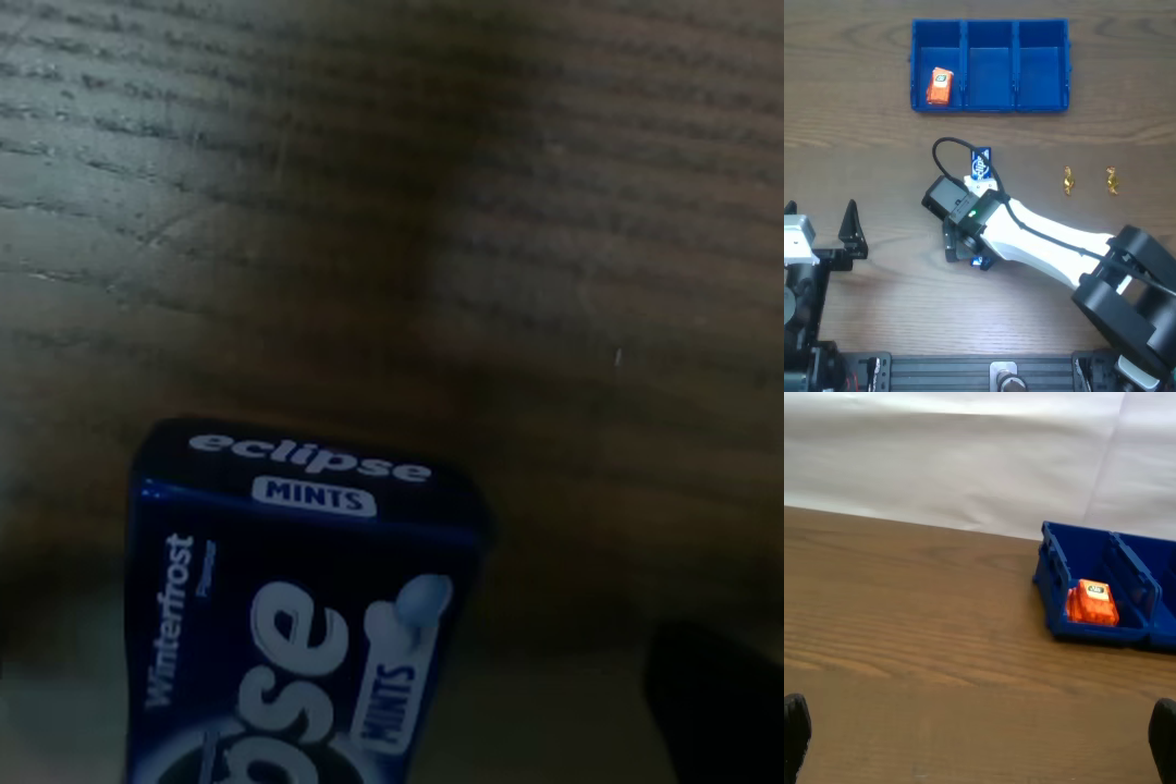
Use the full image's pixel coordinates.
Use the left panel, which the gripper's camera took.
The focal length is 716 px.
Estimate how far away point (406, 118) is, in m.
0.084
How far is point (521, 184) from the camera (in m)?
0.086
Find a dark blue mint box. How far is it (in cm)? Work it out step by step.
Location: (288, 632)
Edge pixels: (127, 601), (462, 601)
Apparent size = 462 - 127 = 335 px
True size: about 3.6 cm
Depth = focal length * true size / apparent size = 716 * 3.6 / 335 = 7.7 cm
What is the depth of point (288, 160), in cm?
8.5
